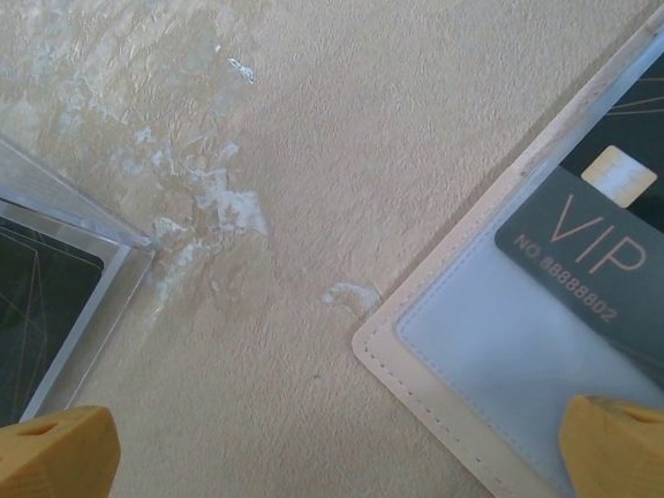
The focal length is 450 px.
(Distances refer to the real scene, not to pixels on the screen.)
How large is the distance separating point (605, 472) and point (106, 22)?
0.622ft

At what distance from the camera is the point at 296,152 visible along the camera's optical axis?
0.13m

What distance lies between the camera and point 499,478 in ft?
0.33

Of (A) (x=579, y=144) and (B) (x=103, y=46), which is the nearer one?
(A) (x=579, y=144)

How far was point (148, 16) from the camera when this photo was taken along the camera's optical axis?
150 millimetres

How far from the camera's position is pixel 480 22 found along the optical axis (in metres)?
0.12

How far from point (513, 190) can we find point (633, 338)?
0.04 m

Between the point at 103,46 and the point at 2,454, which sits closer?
the point at 2,454

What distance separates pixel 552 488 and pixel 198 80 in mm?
145

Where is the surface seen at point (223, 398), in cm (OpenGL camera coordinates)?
(-3.0, -4.1, -12.1)

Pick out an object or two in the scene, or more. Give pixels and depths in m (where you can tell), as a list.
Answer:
- card holder (474, 352): 0.103 m
- dark VIP card (612, 261): 0.096 m
- clear case (83, 295)

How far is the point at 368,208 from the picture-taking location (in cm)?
11.9

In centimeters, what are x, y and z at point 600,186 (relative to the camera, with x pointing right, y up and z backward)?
(6.0, 1.4, -10.0)

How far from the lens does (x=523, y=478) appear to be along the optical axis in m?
0.10

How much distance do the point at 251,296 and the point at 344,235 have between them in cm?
3.1

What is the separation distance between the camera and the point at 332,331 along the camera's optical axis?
11.6 cm

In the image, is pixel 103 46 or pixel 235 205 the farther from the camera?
pixel 103 46

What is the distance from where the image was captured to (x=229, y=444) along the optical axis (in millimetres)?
118
